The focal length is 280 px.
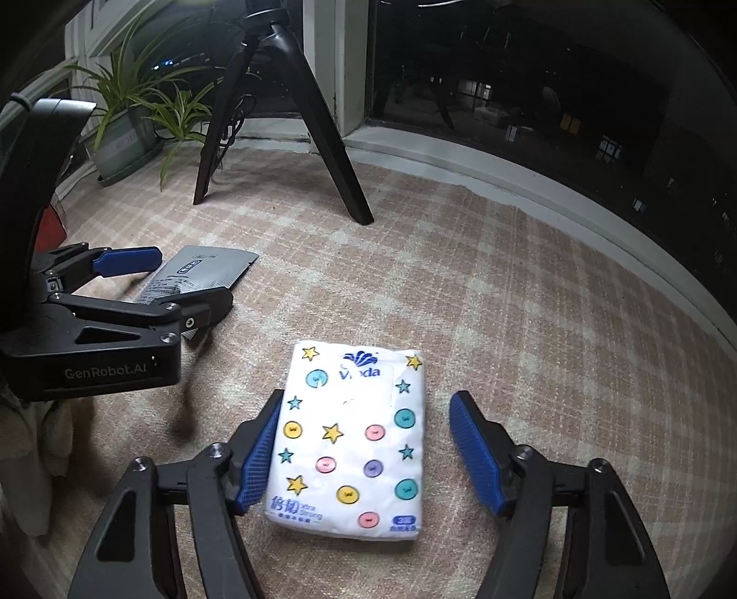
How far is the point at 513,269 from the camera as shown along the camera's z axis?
0.179 m

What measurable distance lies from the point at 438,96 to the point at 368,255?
0.213 meters

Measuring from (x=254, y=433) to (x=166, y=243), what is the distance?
0.642ft

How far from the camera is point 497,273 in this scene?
17.6cm

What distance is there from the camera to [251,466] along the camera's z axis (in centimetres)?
7.0

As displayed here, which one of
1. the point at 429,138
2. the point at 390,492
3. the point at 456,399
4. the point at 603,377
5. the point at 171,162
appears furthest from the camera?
the point at 171,162

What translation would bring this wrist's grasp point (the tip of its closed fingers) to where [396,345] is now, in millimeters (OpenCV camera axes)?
(12, -23, 14)

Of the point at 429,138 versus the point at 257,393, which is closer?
the point at 257,393

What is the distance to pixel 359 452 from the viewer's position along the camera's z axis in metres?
0.086

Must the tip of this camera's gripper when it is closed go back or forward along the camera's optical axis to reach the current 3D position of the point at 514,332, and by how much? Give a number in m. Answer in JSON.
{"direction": "forward", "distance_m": 0.020}

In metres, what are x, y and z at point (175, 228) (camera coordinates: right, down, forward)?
(-0.172, -0.081, 0.200)

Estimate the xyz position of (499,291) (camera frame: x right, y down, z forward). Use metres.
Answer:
(0.082, -0.018, 0.167)

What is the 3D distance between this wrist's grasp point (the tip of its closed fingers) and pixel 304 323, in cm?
5.3

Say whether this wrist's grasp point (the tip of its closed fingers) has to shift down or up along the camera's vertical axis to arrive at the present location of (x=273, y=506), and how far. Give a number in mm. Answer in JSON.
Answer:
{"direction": "down", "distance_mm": 24}

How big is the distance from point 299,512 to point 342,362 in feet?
0.184

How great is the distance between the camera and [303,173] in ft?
0.805

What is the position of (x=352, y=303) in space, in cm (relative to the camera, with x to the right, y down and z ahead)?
(-0.9, -0.9, 15.7)

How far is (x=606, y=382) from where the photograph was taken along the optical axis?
0.427 feet

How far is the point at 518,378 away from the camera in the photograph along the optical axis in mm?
133

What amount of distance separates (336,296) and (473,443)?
0.107 m

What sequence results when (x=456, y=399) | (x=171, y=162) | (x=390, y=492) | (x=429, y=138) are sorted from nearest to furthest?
(x=390, y=492) < (x=456, y=399) < (x=429, y=138) < (x=171, y=162)

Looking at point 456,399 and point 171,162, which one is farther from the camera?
point 171,162

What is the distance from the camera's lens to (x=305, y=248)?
0.183 m

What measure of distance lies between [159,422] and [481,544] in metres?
0.164

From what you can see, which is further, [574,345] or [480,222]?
[480,222]

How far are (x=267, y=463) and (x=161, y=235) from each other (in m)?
0.223

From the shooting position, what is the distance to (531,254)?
192mm
